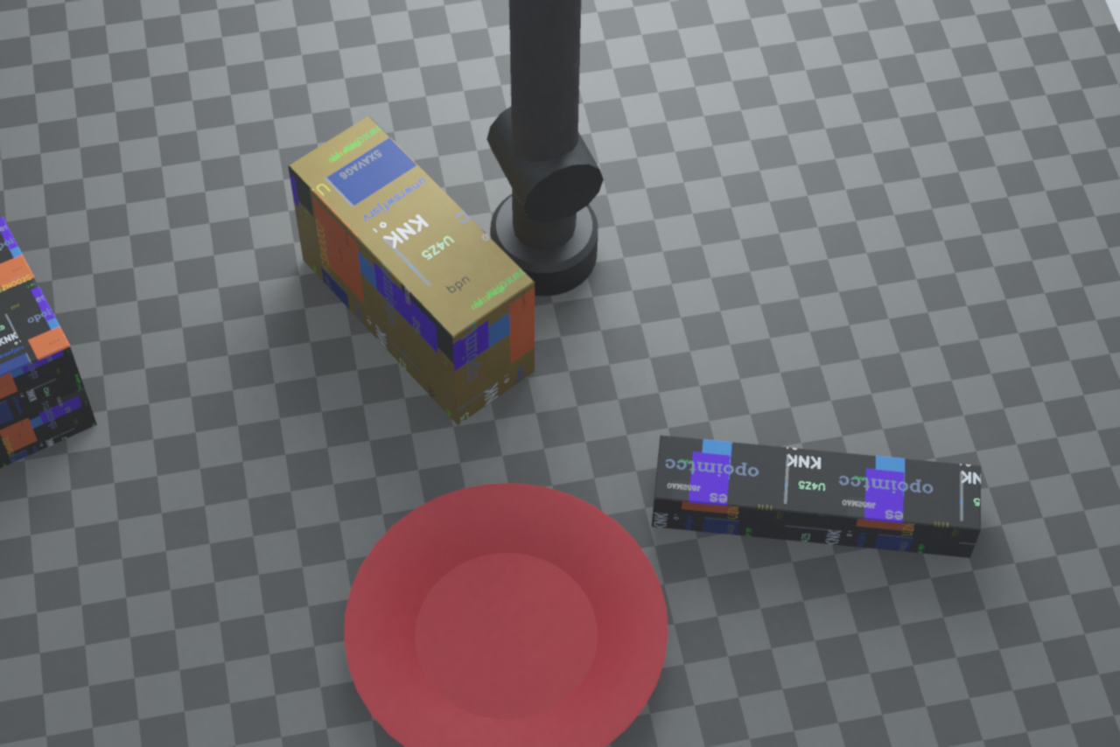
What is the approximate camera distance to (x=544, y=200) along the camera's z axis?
1.321 metres

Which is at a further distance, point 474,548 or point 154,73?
point 154,73

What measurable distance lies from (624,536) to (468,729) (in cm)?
15.3

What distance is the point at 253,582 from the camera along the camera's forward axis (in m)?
1.298

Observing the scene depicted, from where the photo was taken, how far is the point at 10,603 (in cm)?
128.9

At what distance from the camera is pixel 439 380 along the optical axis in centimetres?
133.4

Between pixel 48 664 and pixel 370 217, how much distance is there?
13.01 inches

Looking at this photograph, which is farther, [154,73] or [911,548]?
[154,73]

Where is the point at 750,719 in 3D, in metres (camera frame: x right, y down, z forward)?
(0.112, 0.203, 1.255)

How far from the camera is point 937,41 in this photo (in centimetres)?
152.9

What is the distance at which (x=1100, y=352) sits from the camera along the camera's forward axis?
139.1 centimetres

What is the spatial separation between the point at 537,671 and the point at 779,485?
18.4 cm

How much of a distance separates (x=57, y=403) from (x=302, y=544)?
0.174 metres

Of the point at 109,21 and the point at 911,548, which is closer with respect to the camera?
the point at 911,548

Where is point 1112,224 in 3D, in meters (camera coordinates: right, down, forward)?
(0.374, -0.101, 1.446)

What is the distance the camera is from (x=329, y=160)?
1337 mm

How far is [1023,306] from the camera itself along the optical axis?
1.410 meters
